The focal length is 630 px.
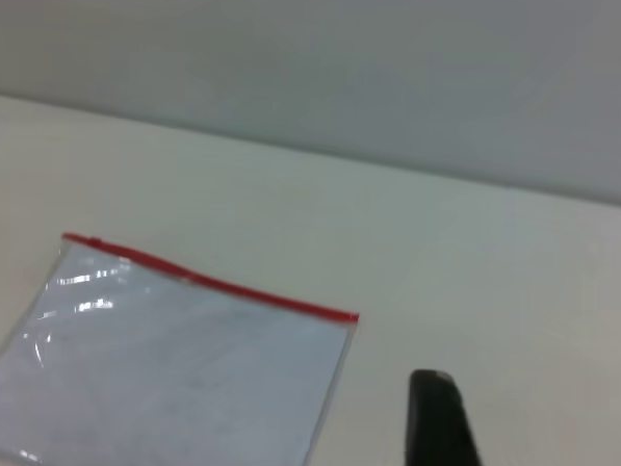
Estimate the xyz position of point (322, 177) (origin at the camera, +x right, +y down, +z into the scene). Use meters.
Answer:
(0.015, -0.068, 0.772)

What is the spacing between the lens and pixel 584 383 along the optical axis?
1.920 ft

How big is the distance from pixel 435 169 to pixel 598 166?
0.605 ft

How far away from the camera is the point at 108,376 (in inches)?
23.00

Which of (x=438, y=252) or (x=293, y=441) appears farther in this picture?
(x=438, y=252)

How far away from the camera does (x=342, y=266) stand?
0.675m

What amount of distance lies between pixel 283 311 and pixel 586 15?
0.401m

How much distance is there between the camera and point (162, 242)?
694 mm

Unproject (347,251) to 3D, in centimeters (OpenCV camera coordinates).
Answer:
(4.1, 2.0, 69.0)

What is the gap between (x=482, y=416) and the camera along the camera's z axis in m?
0.562

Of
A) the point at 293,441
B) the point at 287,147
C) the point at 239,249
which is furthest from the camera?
the point at 287,147

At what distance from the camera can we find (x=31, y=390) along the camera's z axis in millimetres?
575

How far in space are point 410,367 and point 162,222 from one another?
12.59 inches

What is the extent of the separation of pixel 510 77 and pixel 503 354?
288 mm

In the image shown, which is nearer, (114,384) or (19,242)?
(114,384)

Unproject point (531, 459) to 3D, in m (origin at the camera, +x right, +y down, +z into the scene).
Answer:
(0.185, 0.191, 0.537)

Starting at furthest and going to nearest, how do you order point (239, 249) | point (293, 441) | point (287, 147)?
point (287, 147), point (239, 249), point (293, 441)

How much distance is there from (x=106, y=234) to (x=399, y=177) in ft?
1.145

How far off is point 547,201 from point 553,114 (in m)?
0.104

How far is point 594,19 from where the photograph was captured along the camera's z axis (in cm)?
59.9

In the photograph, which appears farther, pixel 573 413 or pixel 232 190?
pixel 232 190

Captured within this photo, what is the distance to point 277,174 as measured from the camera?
775 mm

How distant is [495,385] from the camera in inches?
22.94
